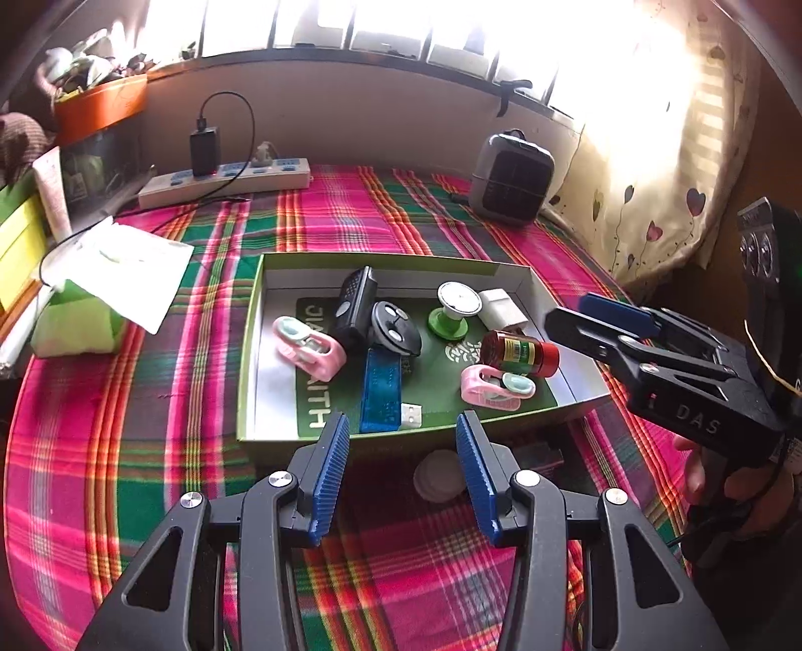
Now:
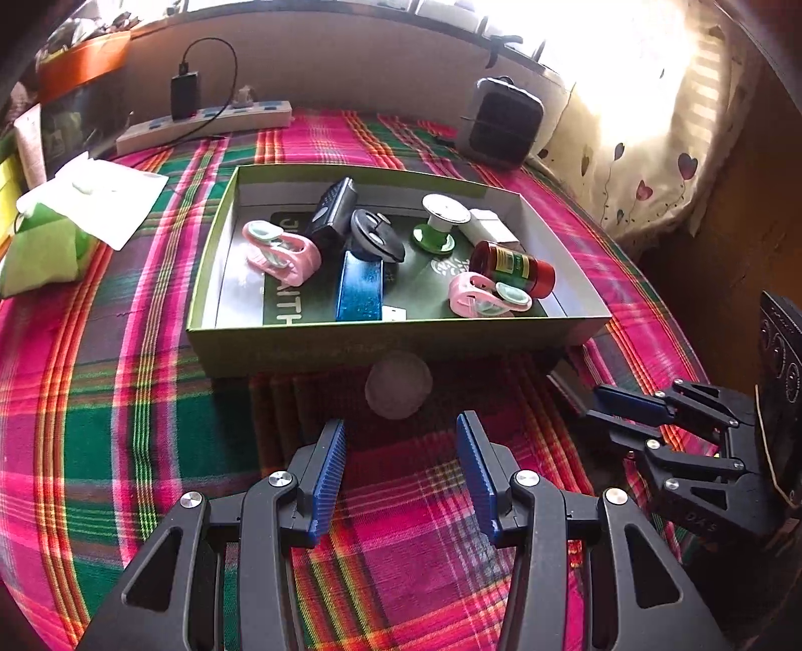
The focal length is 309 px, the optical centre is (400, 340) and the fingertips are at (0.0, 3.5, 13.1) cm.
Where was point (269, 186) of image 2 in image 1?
[294, 271]
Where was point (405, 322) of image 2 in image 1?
[421, 430]
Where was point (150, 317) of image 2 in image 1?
[191, 402]
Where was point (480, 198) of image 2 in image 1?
[492, 275]
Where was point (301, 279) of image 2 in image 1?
[329, 376]
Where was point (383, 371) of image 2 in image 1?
[403, 466]
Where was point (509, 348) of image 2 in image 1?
[515, 432]
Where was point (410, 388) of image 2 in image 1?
[426, 479]
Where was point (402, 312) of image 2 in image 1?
[418, 408]
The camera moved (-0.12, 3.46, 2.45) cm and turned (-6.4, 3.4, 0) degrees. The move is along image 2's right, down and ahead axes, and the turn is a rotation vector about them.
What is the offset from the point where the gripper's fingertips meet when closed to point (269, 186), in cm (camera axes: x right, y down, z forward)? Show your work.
Match in image 1: (294, 271)
Lens distortion: too large to triangulate
Depth by eye: about 18.9 cm
Right of the camera: about -9.4 cm
Down from the camera: about -11.2 cm
From the fingertips = (right, down, depth) - fingertips = (-9.4, -11.2, 18.9) - (0.0, 3.5, 13.1) = (-9.4, -14.7, 5.8) cm
Between the fingers? no
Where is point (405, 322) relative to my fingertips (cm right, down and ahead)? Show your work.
Match in image 1: (421, 430)
Lens distortion: small
Corrected for the turn = (421, 430) rotated by (6.4, -3.4, 0) degrees = (402, 393)
Shift in y = 393 - 322 = 71 px
Pixels from centre = 393 - 340 = 53 px
Depth = (focal length * move down - pixels from centre * move ahead) / shift = (309 * 3.46 - 53 * 2.45) / 71 = (1069.14 - 129.85) / 71 = 939.29 / 71 = 13.2 cm
Right of the camera = (x - centre x) * depth / focal length = (405 - 400) * 13.2 / 309 = 0.2 cm
Down from the camera = (y - centre y) * depth / focal length = (322 - 340) * 13.2 / 309 = -0.8 cm
From the fingertips = (right, down, depth) - fingertips = (0.2, -0.8, 13.2) - (0.0, 3.5, 13.1) = (0.2, -4.3, 0.1) cm
Between the fingers? no
